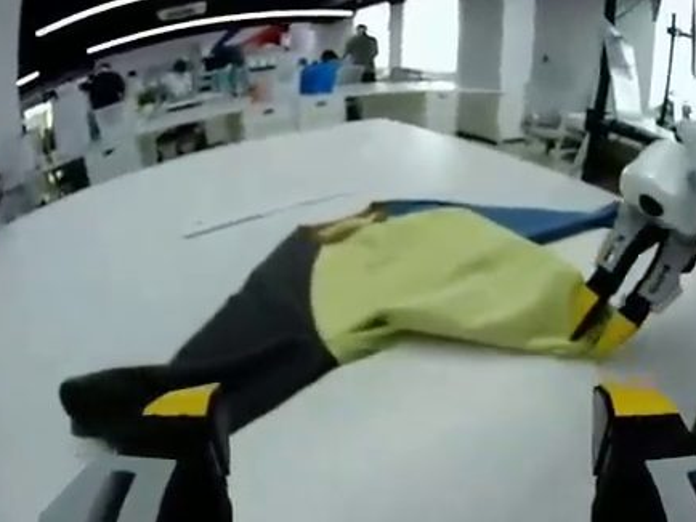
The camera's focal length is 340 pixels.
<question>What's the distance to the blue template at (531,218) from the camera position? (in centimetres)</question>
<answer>Around 44.0 cm.</answer>
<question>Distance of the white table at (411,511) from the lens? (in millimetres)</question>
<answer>Estimated at 155 mm.</answer>
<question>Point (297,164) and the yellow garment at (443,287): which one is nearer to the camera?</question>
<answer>Looks like the yellow garment at (443,287).</answer>
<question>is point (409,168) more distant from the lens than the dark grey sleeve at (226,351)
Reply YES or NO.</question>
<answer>YES</answer>
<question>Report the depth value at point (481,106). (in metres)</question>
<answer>3.494 m, roughly.</answer>
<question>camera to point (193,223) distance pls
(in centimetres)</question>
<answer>52.0 cm.</answer>
